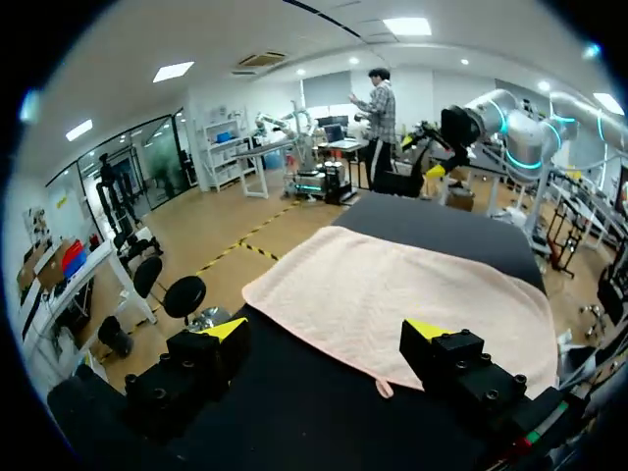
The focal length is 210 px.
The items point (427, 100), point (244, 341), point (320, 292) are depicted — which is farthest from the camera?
point (427, 100)

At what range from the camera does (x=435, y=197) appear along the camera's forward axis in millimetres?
2001

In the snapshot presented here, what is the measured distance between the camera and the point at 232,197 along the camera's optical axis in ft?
9.93

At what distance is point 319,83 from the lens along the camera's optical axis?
3.92 metres

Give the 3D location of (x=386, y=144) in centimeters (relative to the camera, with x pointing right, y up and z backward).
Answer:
(69.6, 108.1, -202.5)

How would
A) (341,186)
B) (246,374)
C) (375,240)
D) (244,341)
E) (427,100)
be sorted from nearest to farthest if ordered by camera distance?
1. (244,341)
2. (246,374)
3. (375,240)
4. (341,186)
5. (427,100)

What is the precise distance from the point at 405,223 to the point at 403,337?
0.56 metres

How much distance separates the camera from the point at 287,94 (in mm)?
3925

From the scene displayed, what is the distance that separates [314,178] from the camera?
243.3cm

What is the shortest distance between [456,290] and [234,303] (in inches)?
53.63

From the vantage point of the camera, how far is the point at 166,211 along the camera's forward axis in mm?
3041

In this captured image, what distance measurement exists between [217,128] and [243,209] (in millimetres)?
1790

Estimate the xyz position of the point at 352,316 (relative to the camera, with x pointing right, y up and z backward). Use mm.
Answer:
(55, -132, -358)

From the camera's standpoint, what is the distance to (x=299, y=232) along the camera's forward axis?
200.1cm

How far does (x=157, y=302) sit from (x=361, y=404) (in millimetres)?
1856

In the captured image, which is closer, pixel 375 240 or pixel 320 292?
pixel 320 292

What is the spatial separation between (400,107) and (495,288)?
4363 mm

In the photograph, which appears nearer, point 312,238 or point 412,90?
point 312,238

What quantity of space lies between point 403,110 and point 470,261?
425.4 centimetres

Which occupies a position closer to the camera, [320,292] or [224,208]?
[320,292]

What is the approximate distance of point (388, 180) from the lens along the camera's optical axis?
177.3cm

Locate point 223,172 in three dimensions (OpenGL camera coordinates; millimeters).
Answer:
(-1839, 1319, -3388)

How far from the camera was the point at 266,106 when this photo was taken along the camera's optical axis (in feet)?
11.75
